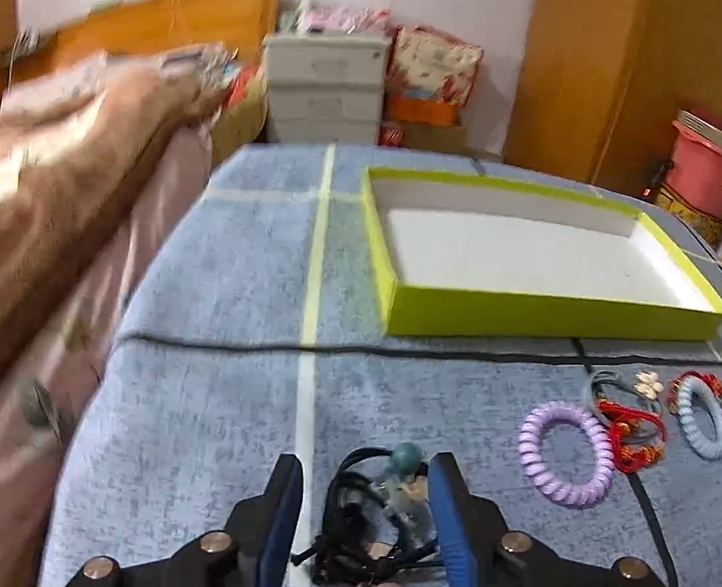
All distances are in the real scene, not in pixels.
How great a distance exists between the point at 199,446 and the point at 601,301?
21.4cm

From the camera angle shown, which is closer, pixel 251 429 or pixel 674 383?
pixel 251 429

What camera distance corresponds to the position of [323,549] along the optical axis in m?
0.112

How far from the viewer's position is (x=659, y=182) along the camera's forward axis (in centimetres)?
94.1

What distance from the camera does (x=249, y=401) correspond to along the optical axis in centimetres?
16.5

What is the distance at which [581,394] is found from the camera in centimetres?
18.7

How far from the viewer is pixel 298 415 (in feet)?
0.534

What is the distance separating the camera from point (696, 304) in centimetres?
25.5

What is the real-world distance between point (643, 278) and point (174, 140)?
0.722 metres

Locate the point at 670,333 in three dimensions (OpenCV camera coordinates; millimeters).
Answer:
(218, 18, 223)

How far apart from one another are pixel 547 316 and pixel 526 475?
0.089 m

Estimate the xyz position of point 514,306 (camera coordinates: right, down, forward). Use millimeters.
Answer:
(78, 5, 196)

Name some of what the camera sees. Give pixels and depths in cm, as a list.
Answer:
- blue cloth [212, 276]: 23.1 cm
- green tray [533, 308]: 19.8 cm

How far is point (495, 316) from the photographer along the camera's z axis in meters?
0.200

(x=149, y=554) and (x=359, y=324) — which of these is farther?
(x=359, y=324)

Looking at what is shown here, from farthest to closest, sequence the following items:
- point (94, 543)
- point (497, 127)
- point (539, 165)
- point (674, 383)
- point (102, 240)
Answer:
point (497, 127)
point (539, 165)
point (102, 240)
point (674, 383)
point (94, 543)

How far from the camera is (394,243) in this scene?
275 mm

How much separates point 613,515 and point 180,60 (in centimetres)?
166.5
